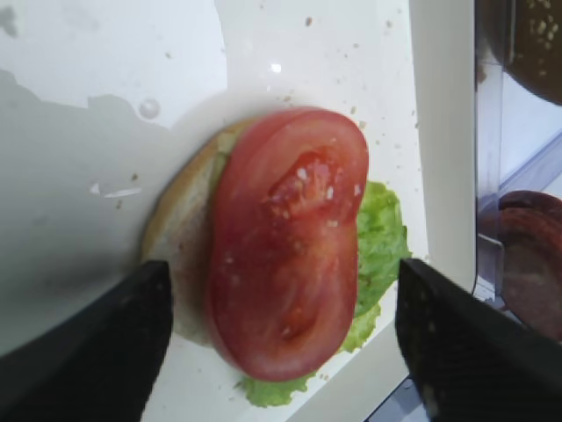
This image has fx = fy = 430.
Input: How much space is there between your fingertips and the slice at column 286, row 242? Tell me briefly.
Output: The distance from the fingertips to the slice at column 286, row 242 is 2.1 cm.
